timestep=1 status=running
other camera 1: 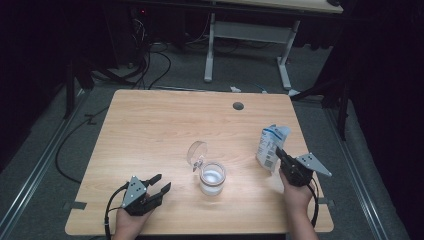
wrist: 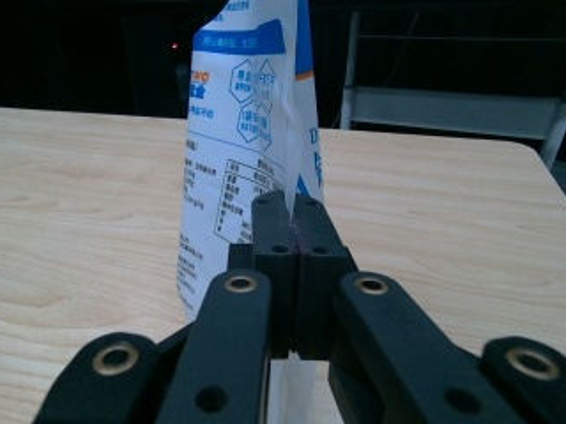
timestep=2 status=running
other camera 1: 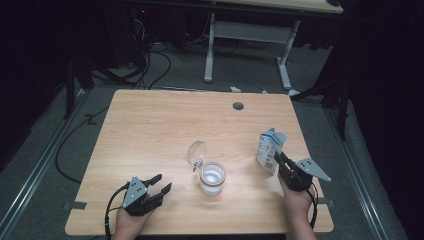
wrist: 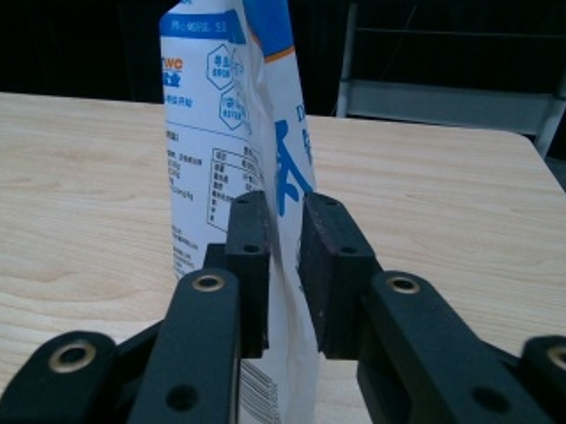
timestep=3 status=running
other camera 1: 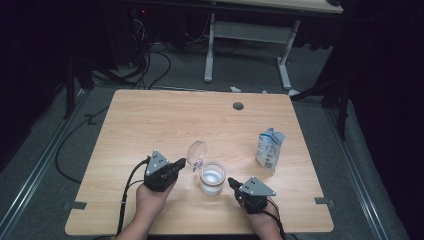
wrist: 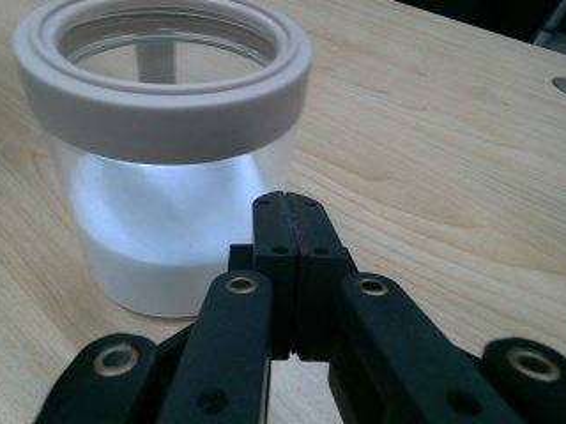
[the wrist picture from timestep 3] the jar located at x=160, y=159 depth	0.087 m
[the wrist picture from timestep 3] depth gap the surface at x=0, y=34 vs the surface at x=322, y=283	0.204 m
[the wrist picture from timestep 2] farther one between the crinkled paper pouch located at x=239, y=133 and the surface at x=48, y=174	the surface at x=48, y=174
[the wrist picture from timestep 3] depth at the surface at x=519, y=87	0.343 m
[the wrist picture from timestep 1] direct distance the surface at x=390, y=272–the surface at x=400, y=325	0.196 m
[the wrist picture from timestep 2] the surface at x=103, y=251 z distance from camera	0.256 m
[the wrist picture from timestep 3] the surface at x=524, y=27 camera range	1.405 m
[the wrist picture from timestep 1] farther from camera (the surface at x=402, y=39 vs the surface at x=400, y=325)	the surface at x=402, y=39
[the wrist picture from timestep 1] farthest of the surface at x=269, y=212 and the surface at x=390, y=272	the surface at x=390, y=272
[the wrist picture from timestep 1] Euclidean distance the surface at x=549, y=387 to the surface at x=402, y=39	1.654 m
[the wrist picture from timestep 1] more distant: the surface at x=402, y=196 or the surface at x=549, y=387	the surface at x=402, y=196
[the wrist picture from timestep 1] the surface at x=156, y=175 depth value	0.375 m
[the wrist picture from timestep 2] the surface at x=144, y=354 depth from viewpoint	0.063 m
